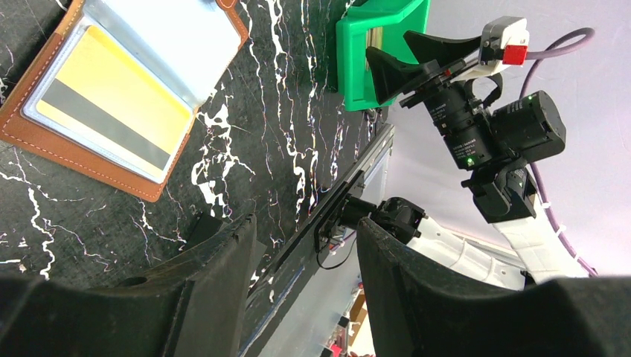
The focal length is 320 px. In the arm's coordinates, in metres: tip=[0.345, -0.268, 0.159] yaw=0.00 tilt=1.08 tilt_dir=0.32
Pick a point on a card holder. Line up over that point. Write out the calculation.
Card holder: pixel (24, 133)
Going straight down, the gripper lands at: (128, 152)
Offset right in the image ≈ -0.043 m
Offset up in the image ≈ 0.030 m
Image right, in the arm's axes = (cos(yaw), sin(yaw)) = (cos(0.00), sin(0.00)) = (1.000, 0.000)
Image up, in the arm's axes = (-sin(yaw), cos(yaw)) = (0.000, 1.000)
Move = offset right × image right + offset up × image up = -0.043 × (1.000, 0.000) + 0.030 × (0.000, 1.000) = (-0.043, 0.030) m
New position = tip + move = (0.345, -0.268) + (-0.043, 0.030) = (0.302, -0.238) m
Length of the move = √((-0.043)² + 0.030²) = 0.052 m
Lined up already (within 0.02 m)? 0.052 ≥ 0.02, so no
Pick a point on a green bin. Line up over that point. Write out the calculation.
Green bin: pixel (397, 15)
Going straight down, the gripper lands at: (128, 152)
Offset right in the image ≈ 0.323 m
Offset up in the image ≈ 0.049 m
Image right, in the arm's axes = (cos(yaw), sin(yaw)) = (cos(0.00), sin(0.00)) = (1.000, 0.000)
Image up, in the arm's axes = (-sin(yaw), cos(yaw)) = (0.000, 1.000)
Move = offset right × image right + offset up × image up = 0.323 × (1.000, 0.000) + 0.049 × (0.000, 1.000) = (0.323, 0.049) m
New position = tip + move = (0.345, -0.268) + (0.323, 0.049) = (0.668, -0.219) m
Length of the move = √(0.323² + 0.049²) = 0.327 m
Lined up already (within 0.02 m)? 0.327 ≥ 0.02, so no
